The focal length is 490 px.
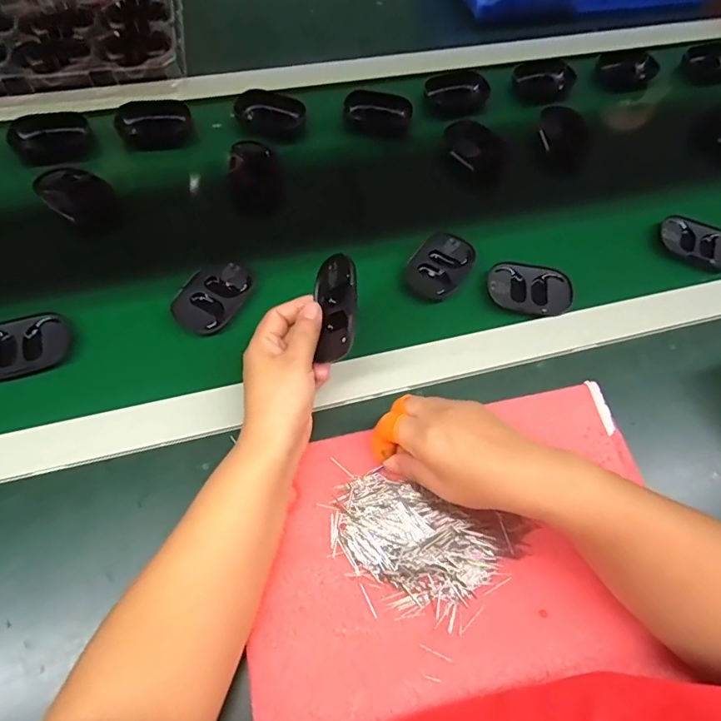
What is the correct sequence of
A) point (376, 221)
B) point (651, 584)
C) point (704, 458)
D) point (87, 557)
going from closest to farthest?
1. point (651, 584)
2. point (87, 557)
3. point (704, 458)
4. point (376, 221)

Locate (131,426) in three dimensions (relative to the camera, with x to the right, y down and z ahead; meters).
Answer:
(-0.199, 0.058, 0.428)

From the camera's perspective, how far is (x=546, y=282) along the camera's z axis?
0.519 m

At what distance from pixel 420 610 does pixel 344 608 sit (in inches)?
2.24

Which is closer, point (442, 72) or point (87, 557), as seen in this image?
point (87, 557)

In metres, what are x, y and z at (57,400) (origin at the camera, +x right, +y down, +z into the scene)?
(-0.341, 0.045, 0.554)

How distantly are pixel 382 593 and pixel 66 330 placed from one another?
369 mm

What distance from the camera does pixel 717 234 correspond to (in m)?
0.563

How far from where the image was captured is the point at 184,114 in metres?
0.601

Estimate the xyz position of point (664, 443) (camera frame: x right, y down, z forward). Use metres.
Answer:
(0.284, 0.077, 0.459)

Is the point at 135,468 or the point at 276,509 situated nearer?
the point at 276,509

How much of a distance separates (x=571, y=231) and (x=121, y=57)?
605 mm

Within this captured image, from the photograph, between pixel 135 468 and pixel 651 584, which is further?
pixel 135 468

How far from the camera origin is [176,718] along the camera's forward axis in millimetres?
295

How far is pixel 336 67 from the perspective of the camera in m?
0.632

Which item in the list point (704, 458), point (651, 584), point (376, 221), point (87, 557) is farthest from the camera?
point (376, 221)

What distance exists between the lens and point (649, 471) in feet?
1.496

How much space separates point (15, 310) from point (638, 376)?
659mm

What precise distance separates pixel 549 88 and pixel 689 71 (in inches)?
8.87

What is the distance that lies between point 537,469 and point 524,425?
0.372ft

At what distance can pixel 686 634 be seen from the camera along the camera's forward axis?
1.088 ft

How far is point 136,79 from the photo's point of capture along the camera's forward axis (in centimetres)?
59.9

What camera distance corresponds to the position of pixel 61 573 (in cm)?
37.5
